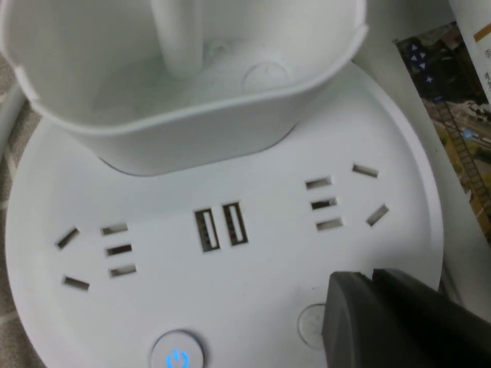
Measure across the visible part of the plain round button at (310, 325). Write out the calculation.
True span ≈ 1.1 cm
Opposite edges: (309, 347), (311, 304)
Apparent span = √((311 - 309)² + (347 - 304)²) = 43 px
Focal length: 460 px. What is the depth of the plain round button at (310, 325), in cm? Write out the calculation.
Distance = focal length × true span / apparent span = 460 × 1.1 / 43 = 11.8 cm
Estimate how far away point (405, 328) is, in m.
0.09
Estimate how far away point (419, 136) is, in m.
0.16
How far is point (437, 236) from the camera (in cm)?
13.2
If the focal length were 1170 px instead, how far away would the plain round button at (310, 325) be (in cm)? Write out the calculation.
Distance = focal length × true span / apparent span = 1170 × 1.1 / 43 = 29.9 cm
